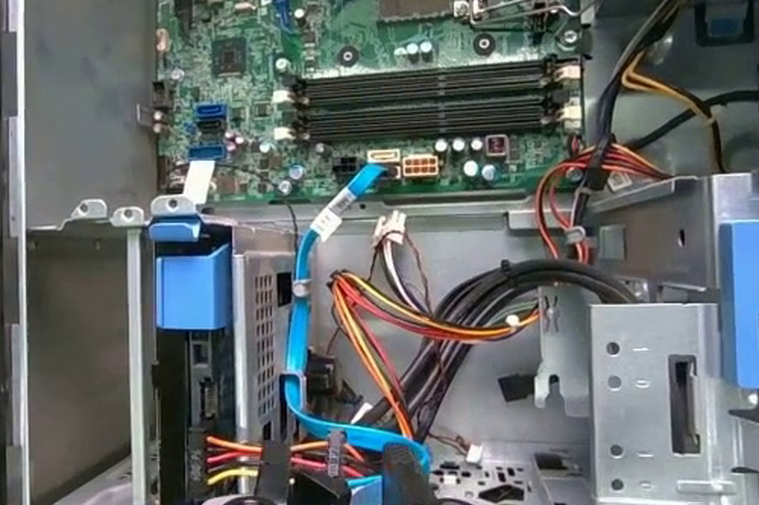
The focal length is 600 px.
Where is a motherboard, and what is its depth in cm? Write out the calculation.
Pixel: (351, 14)
Endpoints: (157, 34), (580, 34)
Size in pixels = 580 - 157 = 423 px
Physical size ≈ 24.2 cm
Distance = focal length * physical size / size in pixels = 600 * 24.2 / 423 = 34.3 cm
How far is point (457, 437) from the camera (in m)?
0.342
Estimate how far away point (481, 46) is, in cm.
32.8
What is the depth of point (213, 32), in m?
0.365
